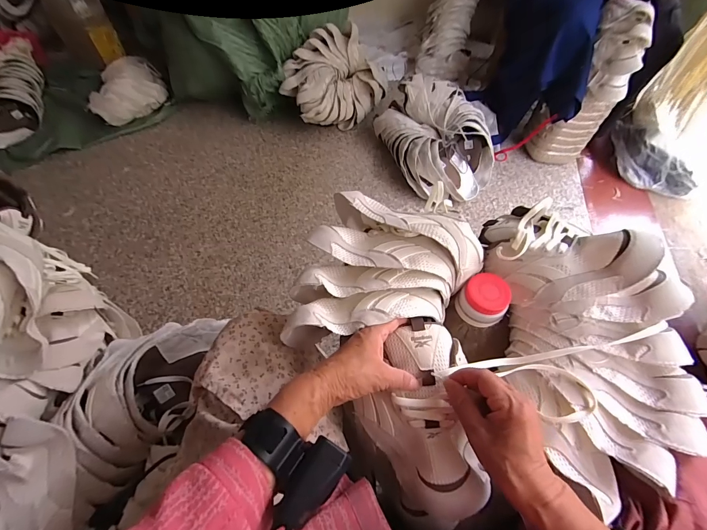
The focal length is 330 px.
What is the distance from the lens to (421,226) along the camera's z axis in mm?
436

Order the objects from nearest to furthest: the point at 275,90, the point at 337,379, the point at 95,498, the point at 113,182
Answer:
the point at 337,379 → the point at 95,498 → the point at 113,182 → the point at 275,90

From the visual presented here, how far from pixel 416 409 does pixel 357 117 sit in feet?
3.70

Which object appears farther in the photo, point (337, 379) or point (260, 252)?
point (260, 252)

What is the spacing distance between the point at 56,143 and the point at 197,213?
596mm

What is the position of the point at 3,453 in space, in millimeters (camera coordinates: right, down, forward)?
(-447, 241, 425)

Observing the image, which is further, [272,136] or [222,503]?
[272,136]

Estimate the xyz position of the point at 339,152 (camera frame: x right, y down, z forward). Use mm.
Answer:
(-51, -409, 1214)

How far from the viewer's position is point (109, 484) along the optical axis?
45.3 cm

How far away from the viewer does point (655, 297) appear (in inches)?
15.41

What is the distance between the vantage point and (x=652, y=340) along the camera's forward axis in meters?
0.37

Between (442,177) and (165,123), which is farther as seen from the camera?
(165,123)

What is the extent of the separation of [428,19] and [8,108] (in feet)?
5.31

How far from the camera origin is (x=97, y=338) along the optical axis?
0.56 meters

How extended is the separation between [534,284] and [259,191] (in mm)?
894

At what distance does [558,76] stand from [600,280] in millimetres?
860

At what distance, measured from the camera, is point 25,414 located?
0.44 metres

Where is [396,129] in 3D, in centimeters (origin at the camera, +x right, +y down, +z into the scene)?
(14.1, -45.1, 111.1)

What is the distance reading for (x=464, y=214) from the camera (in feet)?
3.52

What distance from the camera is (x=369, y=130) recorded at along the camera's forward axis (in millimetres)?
1277

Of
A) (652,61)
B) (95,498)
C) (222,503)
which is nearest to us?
(222,503)

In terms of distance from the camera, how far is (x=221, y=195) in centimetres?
107.7

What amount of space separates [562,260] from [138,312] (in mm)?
921
